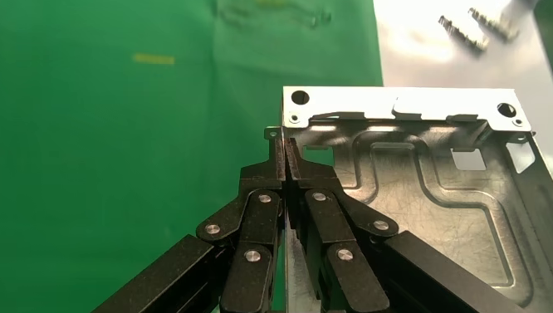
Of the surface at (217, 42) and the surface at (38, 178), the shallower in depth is the surface at (38, 178).
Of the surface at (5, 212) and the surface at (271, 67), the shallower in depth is the surface at (5, 212).
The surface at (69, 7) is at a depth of 17.1 inches.
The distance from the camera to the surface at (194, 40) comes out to 18.4 inches.
